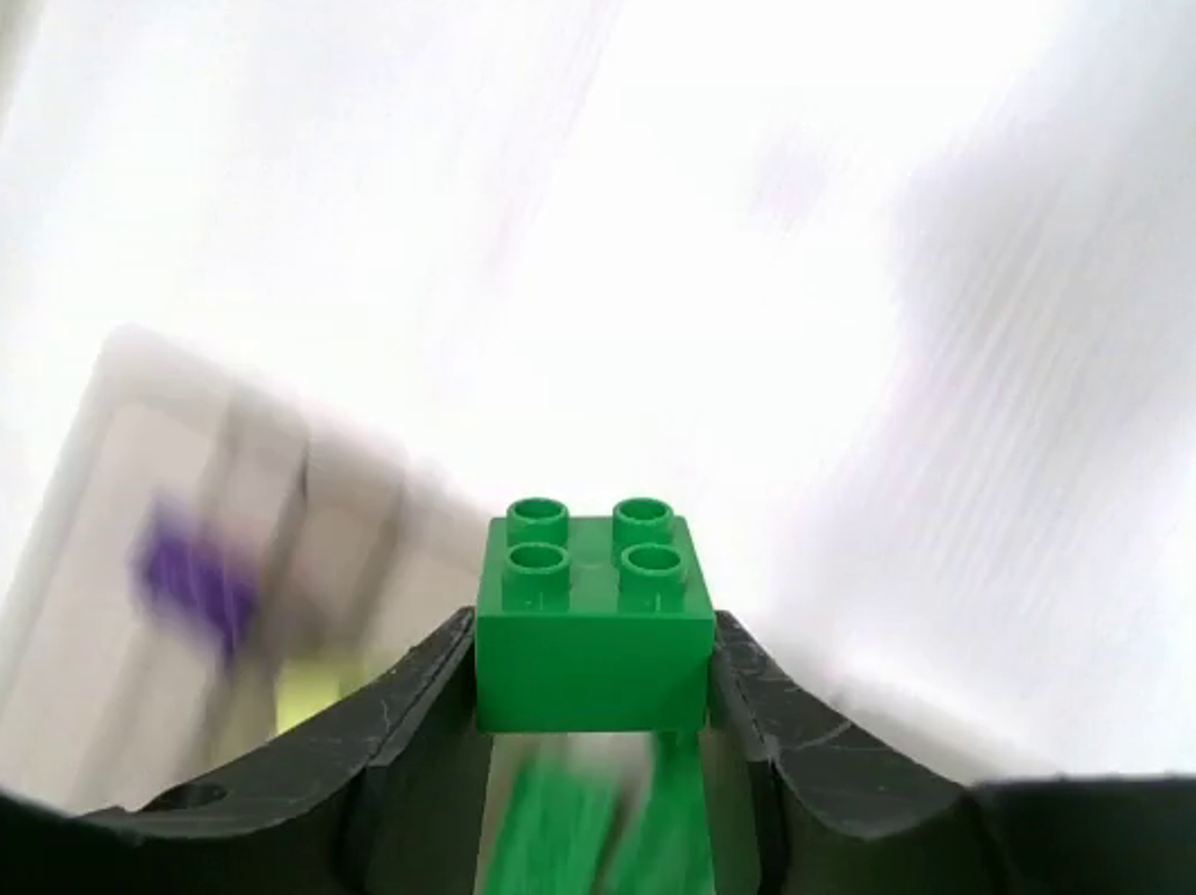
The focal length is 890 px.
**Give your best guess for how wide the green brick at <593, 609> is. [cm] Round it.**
3cm

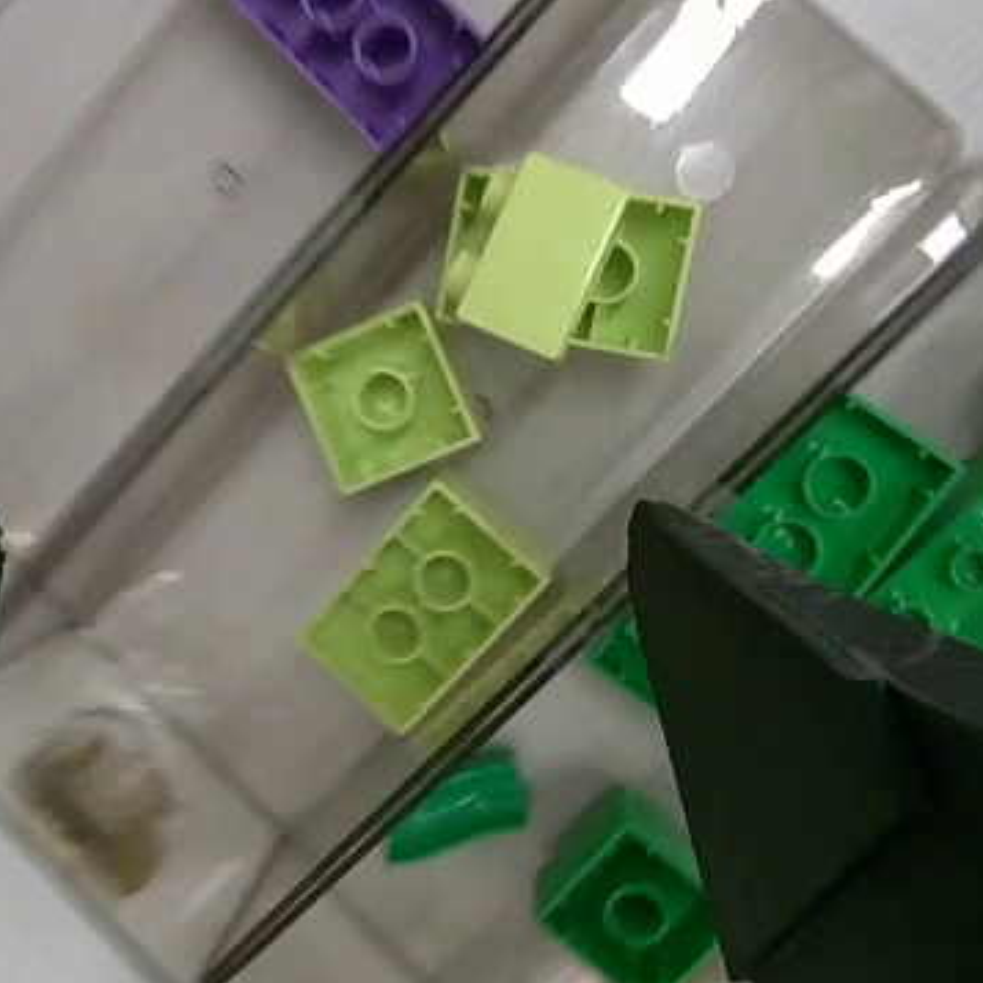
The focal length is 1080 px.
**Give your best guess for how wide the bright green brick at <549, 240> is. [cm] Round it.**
2cm

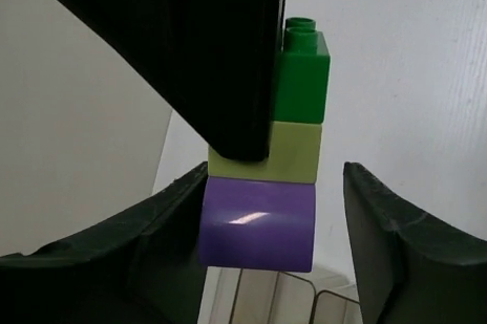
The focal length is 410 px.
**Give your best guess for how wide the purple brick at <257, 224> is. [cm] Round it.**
3cm

